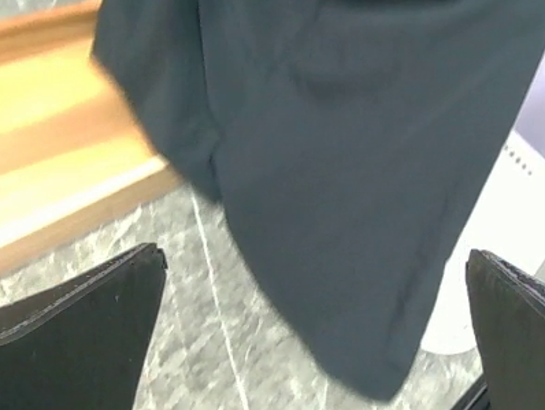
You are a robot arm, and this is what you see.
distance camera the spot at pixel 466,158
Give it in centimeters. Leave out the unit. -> 37.1
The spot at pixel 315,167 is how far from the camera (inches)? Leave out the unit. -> 18.0
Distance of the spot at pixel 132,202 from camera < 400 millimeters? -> No.
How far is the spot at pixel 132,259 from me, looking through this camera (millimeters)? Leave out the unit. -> 134
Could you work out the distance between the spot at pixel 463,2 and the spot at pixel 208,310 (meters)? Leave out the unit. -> 0.359
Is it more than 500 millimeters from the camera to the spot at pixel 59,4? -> Yes.
